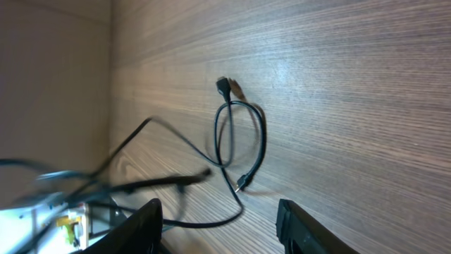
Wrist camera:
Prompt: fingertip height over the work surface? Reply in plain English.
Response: I'd estimate 7.8 inches.

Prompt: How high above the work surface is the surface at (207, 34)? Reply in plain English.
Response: Its height is 0.0 inches.

